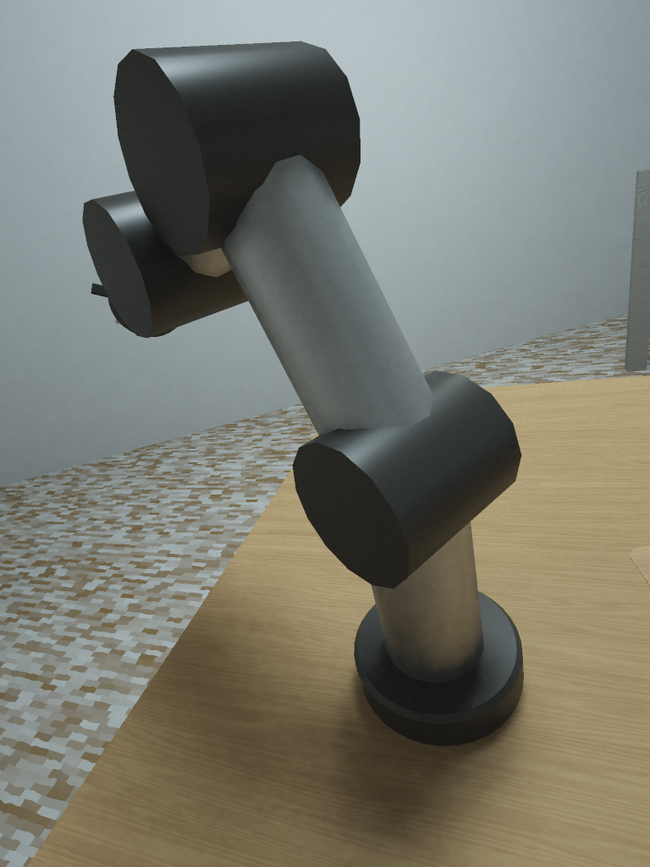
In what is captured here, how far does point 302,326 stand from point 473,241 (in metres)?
3.256

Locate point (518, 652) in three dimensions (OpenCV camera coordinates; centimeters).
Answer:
(14.9, 16.9, 37.5)

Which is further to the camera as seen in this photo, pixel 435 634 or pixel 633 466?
pixel 633 466

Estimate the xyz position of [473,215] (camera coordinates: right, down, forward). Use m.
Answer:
(0.944, -1.385, 3.086)

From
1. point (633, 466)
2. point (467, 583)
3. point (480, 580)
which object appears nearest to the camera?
point (467, 583)

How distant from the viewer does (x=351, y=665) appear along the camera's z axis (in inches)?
17.17

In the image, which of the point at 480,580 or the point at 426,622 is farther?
the point at 480,580

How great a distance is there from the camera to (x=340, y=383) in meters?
0.285

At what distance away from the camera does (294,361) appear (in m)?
0.296

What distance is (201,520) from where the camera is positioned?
2.377 meters

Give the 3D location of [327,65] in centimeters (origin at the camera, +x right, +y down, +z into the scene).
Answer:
(0.1, -21.7, 28.7)

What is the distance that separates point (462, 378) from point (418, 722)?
9.73 inches

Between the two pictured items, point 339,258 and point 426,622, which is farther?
point 426,622

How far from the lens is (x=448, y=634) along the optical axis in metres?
0.343

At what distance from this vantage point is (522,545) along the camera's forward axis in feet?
1.700

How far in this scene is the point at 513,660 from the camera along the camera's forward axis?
0.368 meters

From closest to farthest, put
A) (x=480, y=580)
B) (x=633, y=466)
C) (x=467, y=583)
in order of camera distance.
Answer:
(x=467, y=583)
(x=480, y=580)
(x=633, y=466)

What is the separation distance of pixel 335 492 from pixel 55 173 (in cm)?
309.6

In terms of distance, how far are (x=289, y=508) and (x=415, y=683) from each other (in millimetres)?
339

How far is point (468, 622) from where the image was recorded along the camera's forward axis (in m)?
0.349

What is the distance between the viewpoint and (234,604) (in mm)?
535

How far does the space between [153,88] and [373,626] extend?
16.11 inches

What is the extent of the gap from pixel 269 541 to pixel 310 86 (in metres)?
0.485
